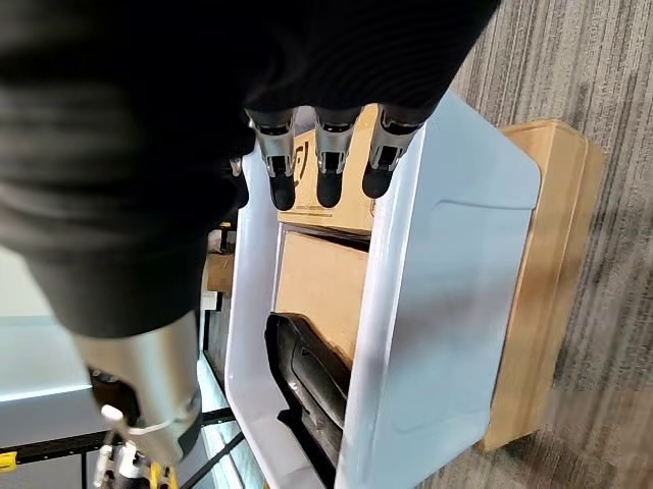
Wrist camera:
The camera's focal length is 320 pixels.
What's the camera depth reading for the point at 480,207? 31.0 cm
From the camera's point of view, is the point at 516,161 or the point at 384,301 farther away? The point at 516,161
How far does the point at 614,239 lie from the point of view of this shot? 45.2 cm
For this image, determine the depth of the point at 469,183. 29.3 cm
